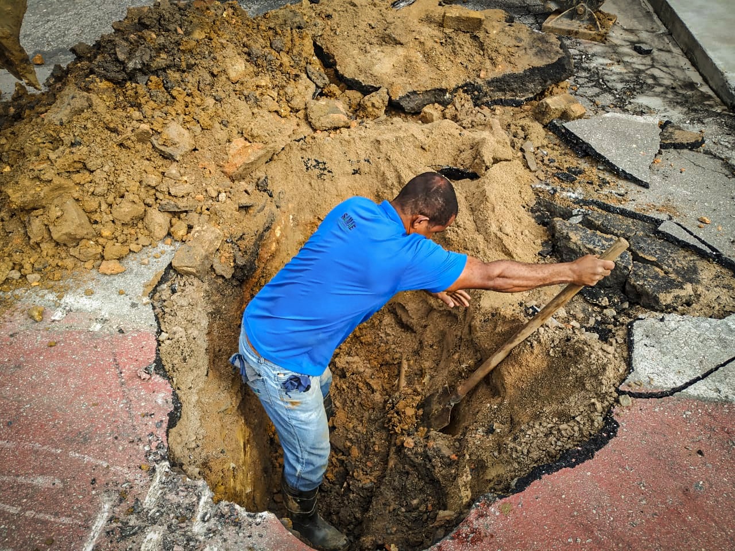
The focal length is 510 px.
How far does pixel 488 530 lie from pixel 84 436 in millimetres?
1898

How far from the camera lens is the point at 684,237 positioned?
10.9ft

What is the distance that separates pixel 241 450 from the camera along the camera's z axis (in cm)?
299

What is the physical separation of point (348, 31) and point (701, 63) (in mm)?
3823

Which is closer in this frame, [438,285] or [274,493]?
[438,285]

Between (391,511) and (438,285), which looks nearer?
(438,285)

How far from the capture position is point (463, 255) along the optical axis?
2369 mm

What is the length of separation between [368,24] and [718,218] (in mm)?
3346

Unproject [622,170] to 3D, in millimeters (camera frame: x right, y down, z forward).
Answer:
(1919, -794, 3840)

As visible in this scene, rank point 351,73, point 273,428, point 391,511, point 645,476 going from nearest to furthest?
1. point 645,476
2. point 391,511
3. point 273,428
4. point 351,73

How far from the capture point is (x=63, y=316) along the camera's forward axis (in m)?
2.88

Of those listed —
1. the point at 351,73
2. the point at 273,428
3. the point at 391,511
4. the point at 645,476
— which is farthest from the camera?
the point at 351,73

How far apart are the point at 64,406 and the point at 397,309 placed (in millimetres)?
2117

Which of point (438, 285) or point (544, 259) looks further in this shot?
point (544, 259)

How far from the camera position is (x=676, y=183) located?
3.82 m

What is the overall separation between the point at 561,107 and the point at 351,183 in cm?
196

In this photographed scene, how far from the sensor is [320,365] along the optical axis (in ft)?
8.56

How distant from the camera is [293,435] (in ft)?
8.76

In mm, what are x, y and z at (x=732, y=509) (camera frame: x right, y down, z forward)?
(1535, 987, 2145)

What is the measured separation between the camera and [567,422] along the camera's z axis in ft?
8.18

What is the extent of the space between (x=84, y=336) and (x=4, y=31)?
7.02 feet

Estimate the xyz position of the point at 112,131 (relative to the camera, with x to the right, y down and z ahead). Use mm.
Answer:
(-1744, -983, 3482)

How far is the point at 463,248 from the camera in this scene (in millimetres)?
3342
